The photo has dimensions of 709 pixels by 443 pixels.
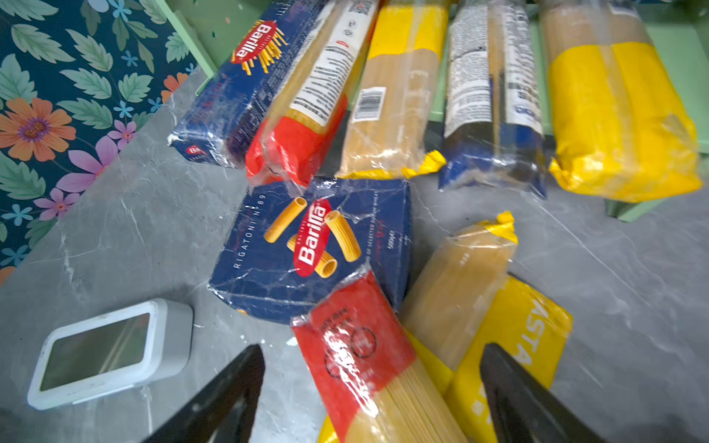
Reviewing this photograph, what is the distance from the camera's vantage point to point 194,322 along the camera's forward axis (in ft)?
1.009

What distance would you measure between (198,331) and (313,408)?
0.549 feet

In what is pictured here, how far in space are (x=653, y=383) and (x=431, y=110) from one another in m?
0.305

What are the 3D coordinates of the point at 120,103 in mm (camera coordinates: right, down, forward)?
(-541, -223, 538)

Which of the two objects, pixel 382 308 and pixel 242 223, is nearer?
pixel 382 308

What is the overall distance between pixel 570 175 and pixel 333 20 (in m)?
0.269

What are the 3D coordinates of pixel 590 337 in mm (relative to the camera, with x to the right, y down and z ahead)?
(219, 116, 246)

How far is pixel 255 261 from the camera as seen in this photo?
0.268m

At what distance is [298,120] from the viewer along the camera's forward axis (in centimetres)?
21.1

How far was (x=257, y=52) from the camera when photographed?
0.261 m

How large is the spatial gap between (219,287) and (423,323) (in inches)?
8.09

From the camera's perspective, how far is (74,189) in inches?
19.47

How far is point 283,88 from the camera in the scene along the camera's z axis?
231 millimetres

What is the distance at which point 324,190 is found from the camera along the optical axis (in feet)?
0.971

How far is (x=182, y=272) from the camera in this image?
0.342 m

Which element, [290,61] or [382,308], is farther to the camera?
[290,61]

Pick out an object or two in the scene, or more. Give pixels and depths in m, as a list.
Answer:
- loose red bag (356, 345): 0.197 m

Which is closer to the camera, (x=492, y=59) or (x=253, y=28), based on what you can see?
(x=492, y=59)
